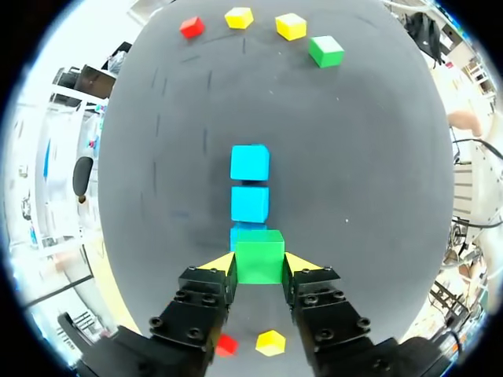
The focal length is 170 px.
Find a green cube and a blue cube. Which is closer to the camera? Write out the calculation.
Green cube: pixel (259, 247), depth ≈ 9.6 cm
Blue cube: pixel (248, 159), depth ≈ 14.1 cm
Comparison: 9.6 < 14.1
Closer to the camera: green cube
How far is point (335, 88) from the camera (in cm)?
14.9
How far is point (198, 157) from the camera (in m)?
0.181
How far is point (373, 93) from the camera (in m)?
0.139
